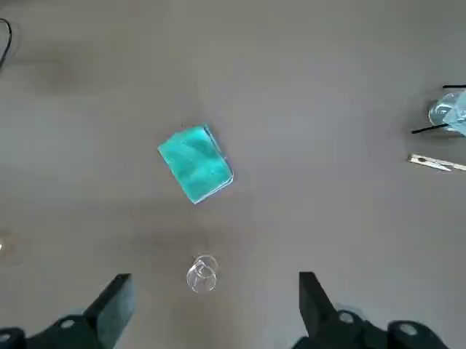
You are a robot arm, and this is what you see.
Prompt: the green cloth seen at <194, 163> broader than 7.5cm
Write 1 for yes and 0 for no.
Response: 1

Prompt: Tell me the distance between the camera and the green cloth seen at <194, 163>.
Response: about 60.5cm

